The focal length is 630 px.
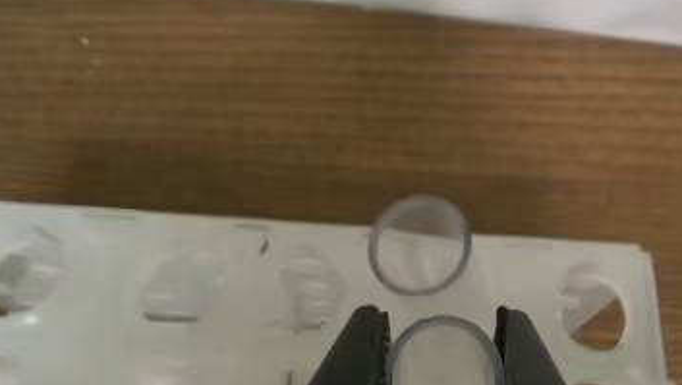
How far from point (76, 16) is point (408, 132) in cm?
15.4

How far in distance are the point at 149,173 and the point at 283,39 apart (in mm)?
80

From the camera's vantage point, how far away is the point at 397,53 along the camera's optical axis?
0.909 ft

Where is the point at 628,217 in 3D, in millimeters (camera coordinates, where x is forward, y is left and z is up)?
(239, -115, -10)

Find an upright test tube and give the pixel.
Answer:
(445, 380)

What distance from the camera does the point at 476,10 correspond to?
282 millimetres

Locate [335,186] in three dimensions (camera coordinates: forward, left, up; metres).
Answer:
(0.249, 0.001, 0.003)

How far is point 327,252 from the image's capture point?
0.137 m

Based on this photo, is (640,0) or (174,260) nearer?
(174,260)

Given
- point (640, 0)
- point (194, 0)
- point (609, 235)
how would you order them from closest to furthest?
point (609, 235) → point (640, 0) → point (194, 0)

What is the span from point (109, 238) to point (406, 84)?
159 millimetres

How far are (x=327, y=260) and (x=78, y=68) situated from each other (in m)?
0.188

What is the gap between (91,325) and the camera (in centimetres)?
13.6

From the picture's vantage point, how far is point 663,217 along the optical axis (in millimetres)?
238

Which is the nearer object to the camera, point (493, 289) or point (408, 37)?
point (493, 289)

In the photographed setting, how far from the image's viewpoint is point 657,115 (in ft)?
0.851

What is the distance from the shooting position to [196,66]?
277 mm

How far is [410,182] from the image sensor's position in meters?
0.249
